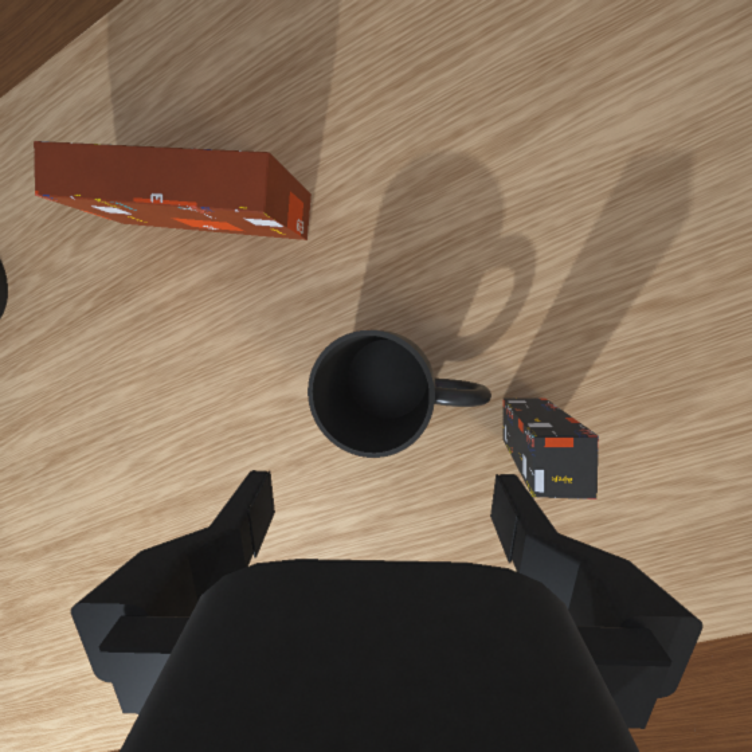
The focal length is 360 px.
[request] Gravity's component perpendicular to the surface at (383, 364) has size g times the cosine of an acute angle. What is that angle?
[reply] 0°
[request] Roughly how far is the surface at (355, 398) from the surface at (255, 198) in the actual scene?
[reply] 14.3 cm
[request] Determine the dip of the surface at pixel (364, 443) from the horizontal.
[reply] 89°
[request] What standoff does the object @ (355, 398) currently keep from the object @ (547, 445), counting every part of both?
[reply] 1.5 cm
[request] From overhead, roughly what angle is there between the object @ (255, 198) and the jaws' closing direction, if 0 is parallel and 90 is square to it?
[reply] 7°
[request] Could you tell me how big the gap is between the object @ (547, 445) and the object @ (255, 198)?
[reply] 18.0 cm
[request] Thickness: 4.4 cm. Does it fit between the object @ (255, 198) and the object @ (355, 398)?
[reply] yep
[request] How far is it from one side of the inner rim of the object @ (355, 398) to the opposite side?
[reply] 6.6 cm
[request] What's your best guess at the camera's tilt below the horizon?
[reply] 77°
